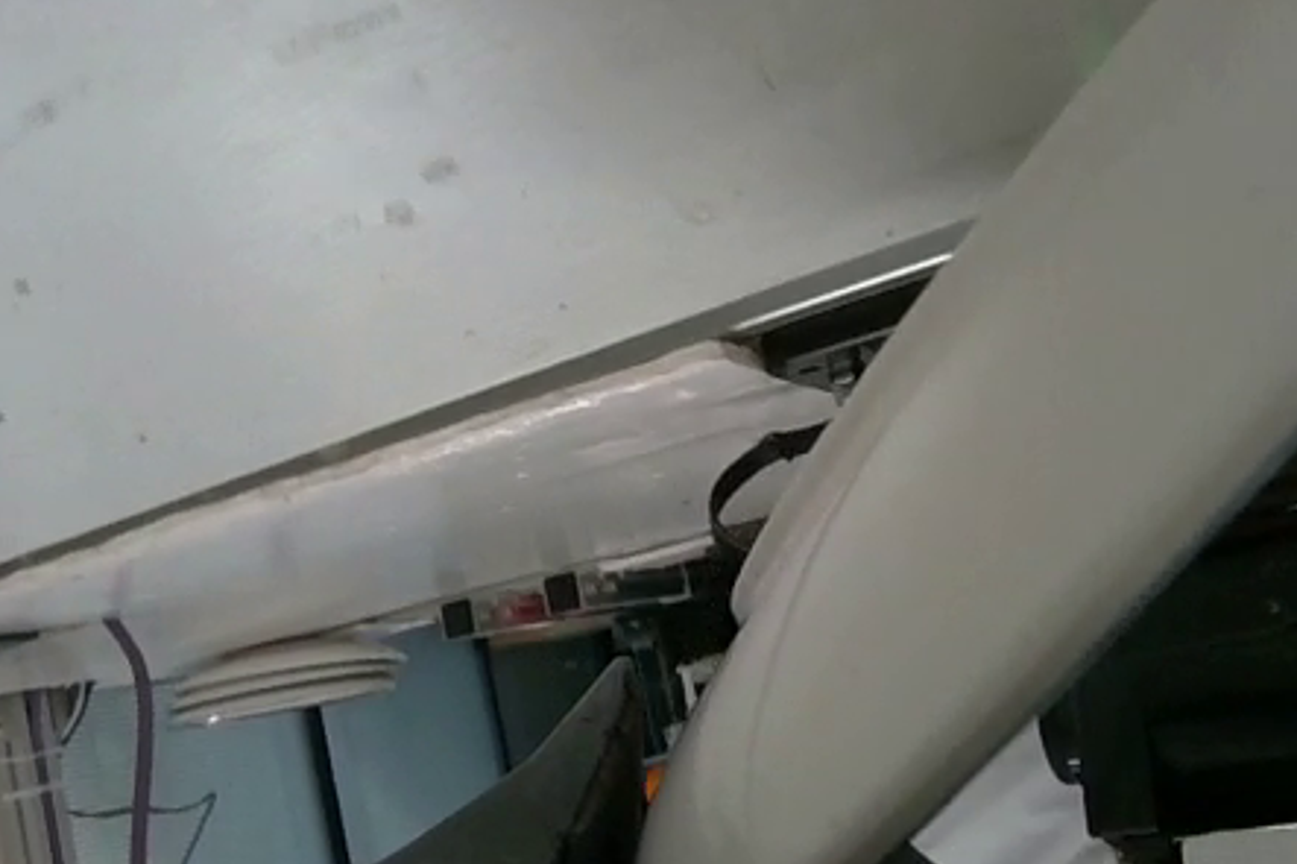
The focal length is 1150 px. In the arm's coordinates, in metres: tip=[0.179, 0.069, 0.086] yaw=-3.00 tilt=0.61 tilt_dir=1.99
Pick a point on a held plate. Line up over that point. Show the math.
Held plate: at (1093, 344)
Going straight down, the gripper lands at: (588, 100)
Gap right in the picture ≈ 0.032 m
Gap up in the picture ≈ 0.080 m, after correcting for the viewing angle (in raw pixels, the point is below the landing spot)
Picture right, in the arm's axes = (cos(yaw), sin(yaw)) = (cos(-3.00), sin(-3.00)) = (-0.990, -0.141)
Picture up, in the arm's axes = (-sin(yaw), cos(yaw)) = (0.141, -0.990)
Move = gap right × picture right + gap up × picture up = 0.032 × (-0.990, -0.141) + 0.080 × (0.141, -0.990) = (-0.020, -0.084) m
Goal = tip + move = (0.179, 0.069) + (-0.020, -0.084) = (0.159, -0.015) m
Distance to move = √((-0.020)² + (-0.084)²) = 0.086 m
Lined up to begin with (within 0.02 m)? 0.086 ≥ 0.02, so no
